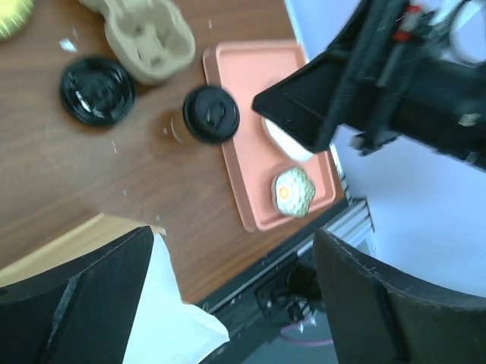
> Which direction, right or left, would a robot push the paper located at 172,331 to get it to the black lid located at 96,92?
left
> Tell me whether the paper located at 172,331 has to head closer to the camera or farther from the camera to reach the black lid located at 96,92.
farther
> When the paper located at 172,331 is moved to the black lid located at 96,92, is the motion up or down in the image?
up
